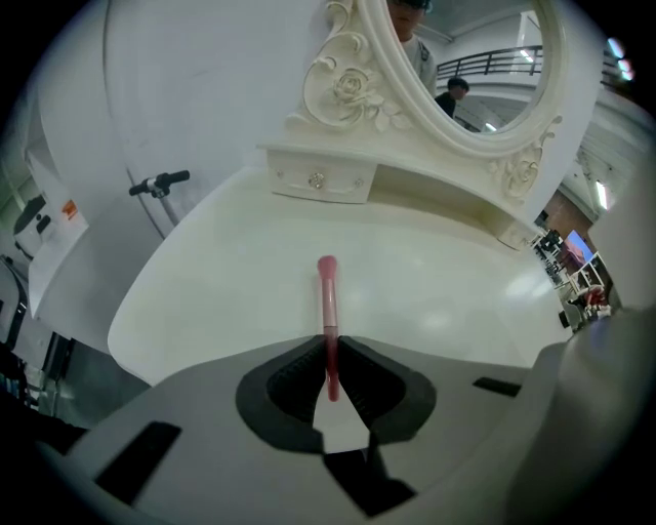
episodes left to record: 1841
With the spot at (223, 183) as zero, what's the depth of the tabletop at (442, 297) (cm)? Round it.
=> -11 cm.
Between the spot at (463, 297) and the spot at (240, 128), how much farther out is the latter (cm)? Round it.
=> 8 cm.
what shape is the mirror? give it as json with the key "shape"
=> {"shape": "oval"}
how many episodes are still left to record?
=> there are 1841 episodes left to record.
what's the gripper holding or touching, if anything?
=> a pink makeup brush or similar stick
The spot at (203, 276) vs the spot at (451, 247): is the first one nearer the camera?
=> Yes.
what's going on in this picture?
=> a gripper with black fingers is at a white vanity table with an ornate mirror and a small drawer, with a pink brush-like object between its fingers.
